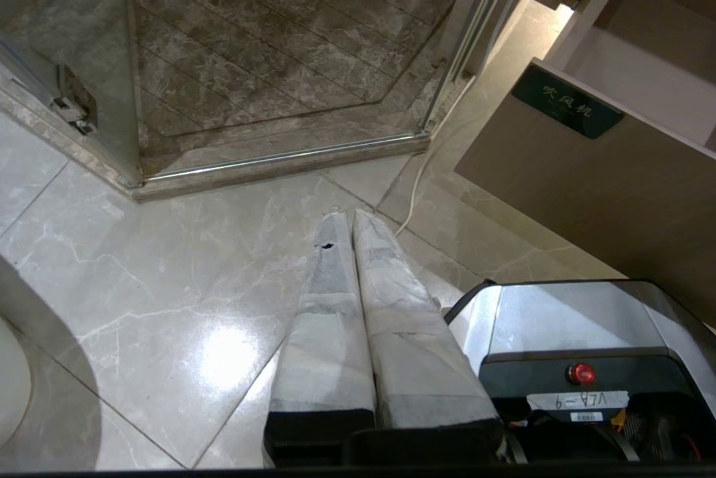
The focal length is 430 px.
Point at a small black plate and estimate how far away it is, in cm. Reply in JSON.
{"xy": [566, 110], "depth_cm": 41.4}
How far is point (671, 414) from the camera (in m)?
0.523
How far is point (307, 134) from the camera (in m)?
0.841
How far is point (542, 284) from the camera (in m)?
0.529
